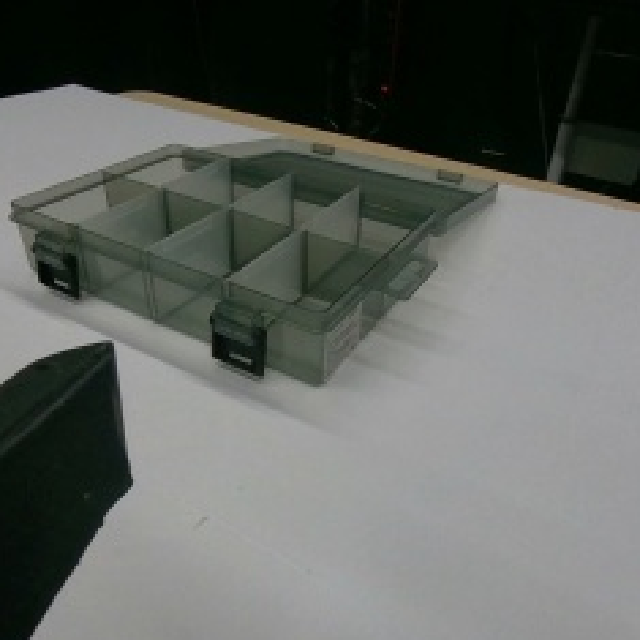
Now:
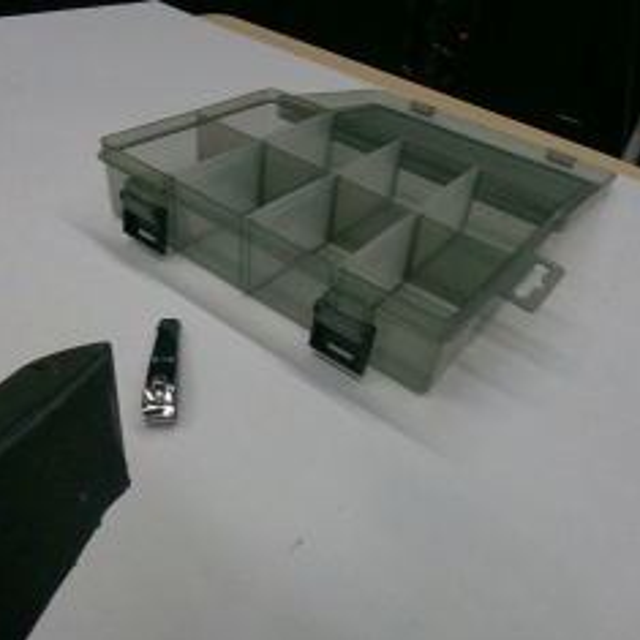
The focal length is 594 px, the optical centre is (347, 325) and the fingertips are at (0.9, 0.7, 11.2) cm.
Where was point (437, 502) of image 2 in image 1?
[331, 472]
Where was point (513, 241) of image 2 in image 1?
[391, 245]
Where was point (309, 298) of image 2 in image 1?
[206, 314]
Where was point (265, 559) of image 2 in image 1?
[172, 537]
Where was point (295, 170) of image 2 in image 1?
[196, 210]
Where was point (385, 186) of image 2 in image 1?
[283, 216]
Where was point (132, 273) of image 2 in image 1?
[48, 318]
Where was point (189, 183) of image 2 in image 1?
[93, 230]
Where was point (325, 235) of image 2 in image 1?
[229, 264]
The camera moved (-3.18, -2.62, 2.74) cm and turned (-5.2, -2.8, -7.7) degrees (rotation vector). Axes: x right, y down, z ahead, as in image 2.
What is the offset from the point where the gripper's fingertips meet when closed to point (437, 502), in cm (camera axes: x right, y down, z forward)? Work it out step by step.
In image 1: (331, 472)
Lens distortion: small
With the camera's turn undone = (331, 472) rotated by (5.2, 2.8, 7.7) degrees = (344, 414)
Parallax in x = 344 - 437 = -93 px
Pixels from centre = 344 - 347 = -3 px
Depth = (focal length · move right - pixels from centre · move ahead) / parallax = (594 · (-3.18) - (-3) · 2.74) / (-93) = (-1888.92 - (-8.22)) / (-93) = -1880.7 / (-93) = 20.2 cm
Right of the camera = (x - centre x) · depth / focal length = (437 - 347) · 20.2 / 594 = 3.1 cm
Down from the camera = (y - centre y) · depth / focal length = (502 - 325) · 20.2 / 594 = 6.0 cm
From the fingertips = (right, down, depth) - fingertips = (3.1, 6.0, 20.2) - (0.9, 0.7, 11.2) = (2.2, 5.3, 9.0) cm
Between the fingers? no
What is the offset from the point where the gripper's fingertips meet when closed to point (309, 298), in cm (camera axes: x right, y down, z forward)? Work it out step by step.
In image 1: (206, 314)
Lens distortion: small
With the camera's turn undone = (206, 314) rotated by (5.2, 2.8, 7.7) degrees = (242, 244)
Parallax in x = 242 - 309 = -67 px
Pixels from centre = 242 - 347 = -105 px
Depth = (focal length · move right - pixels from centre · move ahead) / parallax = (594 · (-3.18) - (-105) · 2.74) / (-67) = (-1888.92 - (-287.7)) / (-67) = -1601.22 / (-67) = 23.9 cm
Right of the camera = (x - centre x) · depth / focal length = (309 - 347) · 23.9 / 594 = -1.5 cm
Down from the camera = (y - centre y) · depth / focal length = (298 - 325) · 23.9 / 594 = -1.1 cm
From the fingertips = (right, down, depth) - fingertips = (-1.5, -1.1, 23.9) - (0.9, 0.7, 11.2) = (-2.4, -1.8, 12.7) cm
Between the fingers? no
